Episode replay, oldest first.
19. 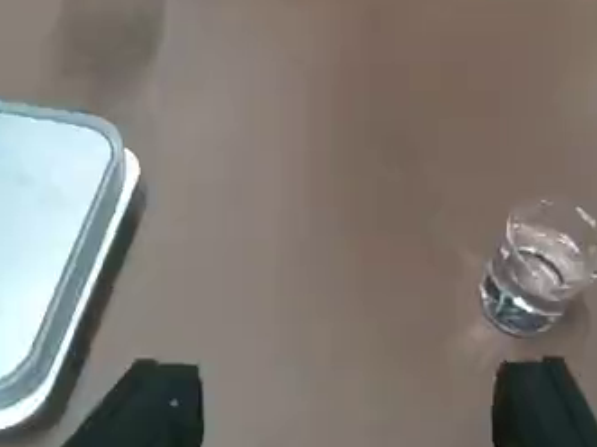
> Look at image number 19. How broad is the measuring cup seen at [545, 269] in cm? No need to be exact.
5cm
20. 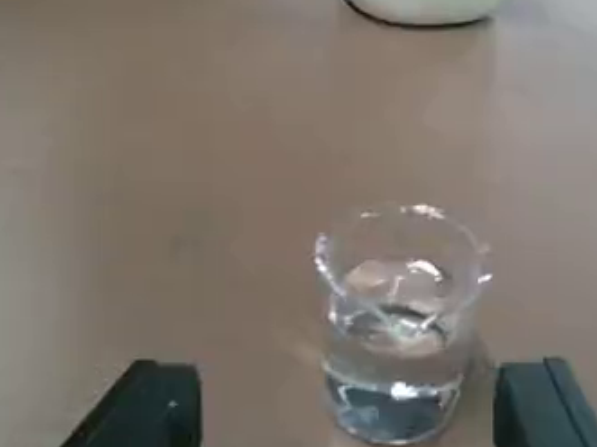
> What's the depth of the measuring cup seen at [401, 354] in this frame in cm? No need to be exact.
20cm
